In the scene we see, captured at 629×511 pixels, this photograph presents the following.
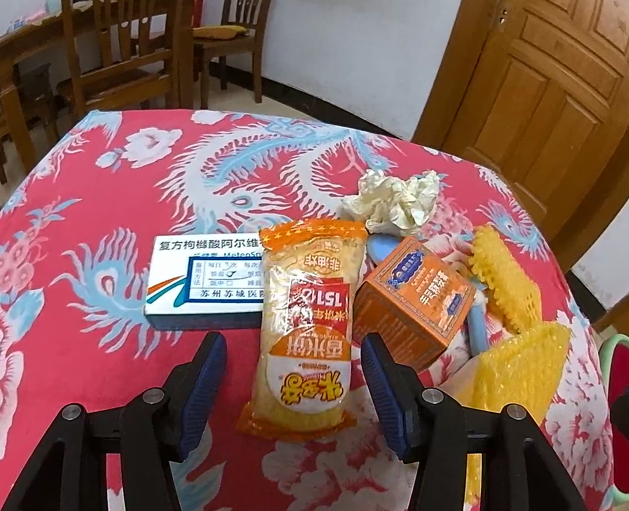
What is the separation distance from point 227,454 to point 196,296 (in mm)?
75

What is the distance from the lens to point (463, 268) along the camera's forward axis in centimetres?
20.8

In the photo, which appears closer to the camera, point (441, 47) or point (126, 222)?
point (126, 222)

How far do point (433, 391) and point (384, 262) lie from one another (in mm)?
68

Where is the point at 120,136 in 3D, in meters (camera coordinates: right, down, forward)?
(-0.196, -0.123, 0.237)

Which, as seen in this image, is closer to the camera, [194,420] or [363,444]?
[194,420]

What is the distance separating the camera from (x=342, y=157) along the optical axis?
271 millimetres

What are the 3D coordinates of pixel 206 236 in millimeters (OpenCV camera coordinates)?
(-59, -11, 154)

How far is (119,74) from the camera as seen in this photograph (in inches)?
25.78

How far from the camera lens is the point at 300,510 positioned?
93mm

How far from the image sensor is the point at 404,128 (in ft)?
4.179

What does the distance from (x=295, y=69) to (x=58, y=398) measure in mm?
1745

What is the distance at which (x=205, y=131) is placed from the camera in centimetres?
26.2

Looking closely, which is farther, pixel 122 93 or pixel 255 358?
pixel 122 93

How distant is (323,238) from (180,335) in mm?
86

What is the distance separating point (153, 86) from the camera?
0.746 metres

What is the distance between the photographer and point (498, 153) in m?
1.219
